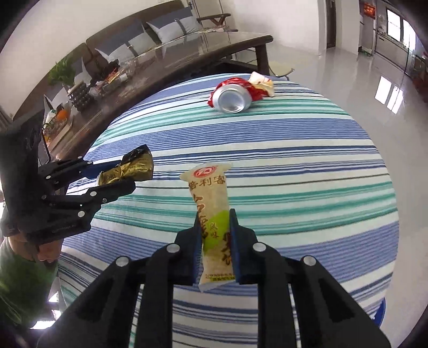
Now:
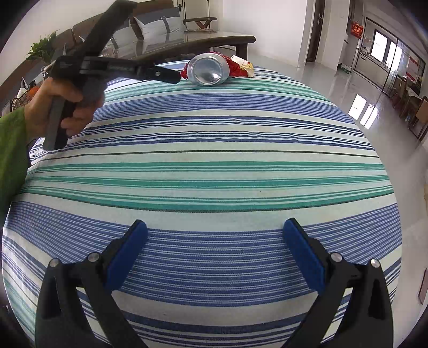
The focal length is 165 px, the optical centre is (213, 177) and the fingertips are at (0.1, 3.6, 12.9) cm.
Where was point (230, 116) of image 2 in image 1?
[254, 149]
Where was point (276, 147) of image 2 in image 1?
[291, 179]
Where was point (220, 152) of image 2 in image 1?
[246, 187]
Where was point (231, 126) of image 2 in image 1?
[255, 161]
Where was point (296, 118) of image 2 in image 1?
[310, 144]
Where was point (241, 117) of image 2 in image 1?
[263, 150]
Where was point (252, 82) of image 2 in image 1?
[273, 103]
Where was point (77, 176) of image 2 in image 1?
[134, 206]
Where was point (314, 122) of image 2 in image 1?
[327, 146]
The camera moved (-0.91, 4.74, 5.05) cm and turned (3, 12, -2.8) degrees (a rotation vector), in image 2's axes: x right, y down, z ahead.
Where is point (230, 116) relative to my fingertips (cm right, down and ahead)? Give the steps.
Same point in image 1: (254, 149)
Lens distortion: small
Without the rotation = (254, 149) rotated by (-3, -12, 2.8) degrees = (220, 160)
Shift in y = 160 − 116 = 44 px
Pixels from centre = 160 − 177 = -17 px
Depth = (focal length × move down − pixels from centre × move ahead) ÷ shift = (165 × 4.74 − (-17) × 5.05) ÷ 44 = (782.1 − (-85.85)) ÷ 44 = 867.95 ÷ 44 = 19.7 cm
Right of the camera ≈ 2.1 cm
Down from the camera ≈ -7.7 cm
Offset = (right, down, depth) − fingertips = (2.1, -7.7, 19.7) − (0.1, 3.6, 12.9) = (2.0, -11.3, 6.8) cm
Between the fingers? no
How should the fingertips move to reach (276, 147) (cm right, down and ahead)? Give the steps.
Same point in image 1: (291, 179)
Lens distortion: small
Without the rotation = (291, 179) rotated by (-3, -12, 2.8) degrees = (252, 190)
Shift in y = 190 − 147 = 43 px
Pixels from centre = 190 − 177 = 13 px
Depth = (focal length × move down − pixels from centre × move ahead) ÷ shift = (165 × 4.74 − 13 × 5.05) ÷ 43 = (782.1 − 65.65) ÷ 43 = 716.45 ÷ 43 = 16.7 cm
Right of the camera ≈ 6.8 cm
Down from the camera ≈ -3.3 cm
Offset = (right, down, depth) − fingertips = (6.8, -3.3, 16.7) − (0.1, 3.6, 12.9) = (6.7, -6.9, 3.8) cm
Between the fingers? no
